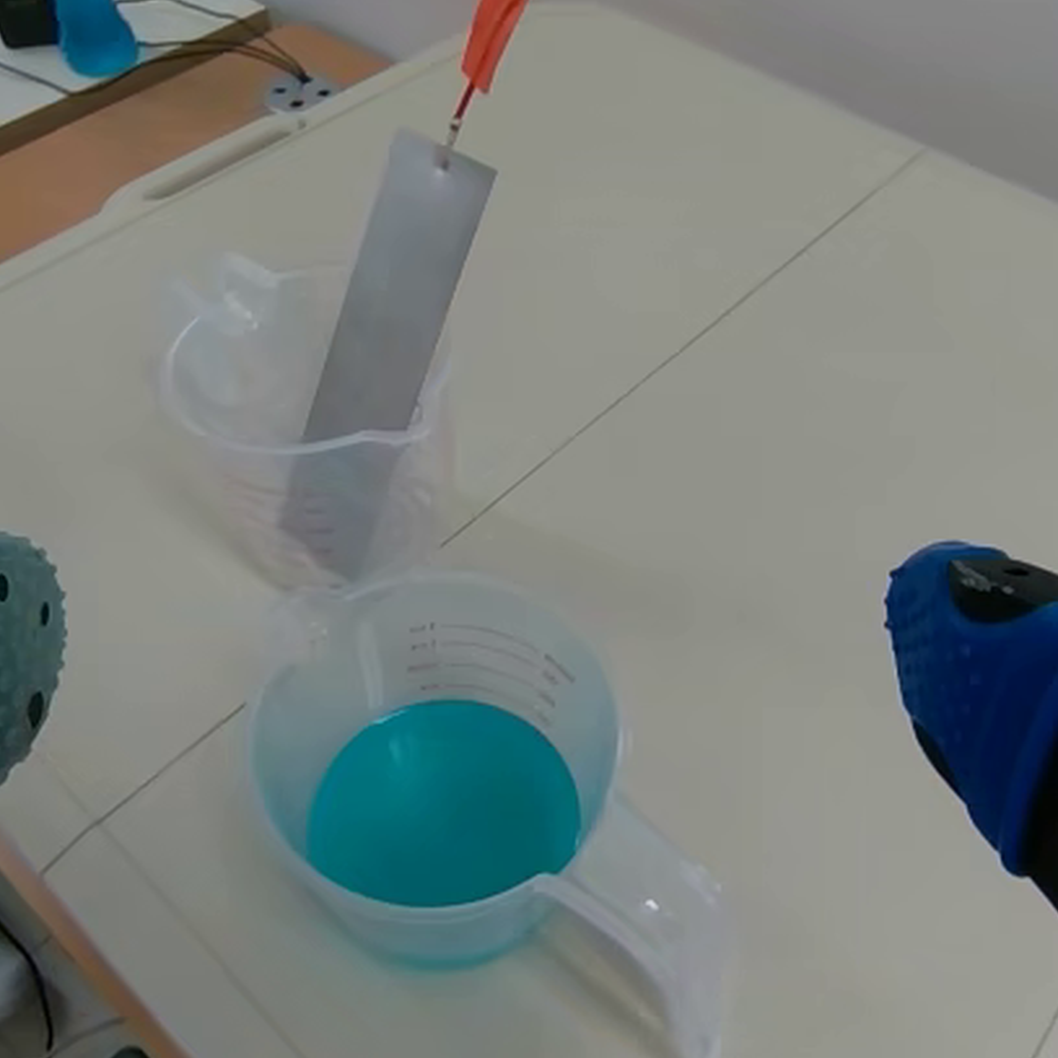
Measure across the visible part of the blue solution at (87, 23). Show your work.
Physical size ≈ 6.2 cm
Endpoints: (60, 37), (118, 8)
Size in pixels = √((118 - 60)² + (37 - 8)²) = 65 px
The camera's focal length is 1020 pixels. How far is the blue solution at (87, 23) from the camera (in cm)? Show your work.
Depth = focal length × physical size / size in pixels = 1020 × 6.2 / 65 = 97.3 cm
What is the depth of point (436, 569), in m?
0.38
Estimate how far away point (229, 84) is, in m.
0.99
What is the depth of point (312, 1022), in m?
0.28
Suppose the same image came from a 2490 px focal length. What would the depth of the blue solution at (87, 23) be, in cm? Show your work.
Depth = focal length × physical size / size in pixels = 2490 × 6.2 / 65 = 237.5 cm
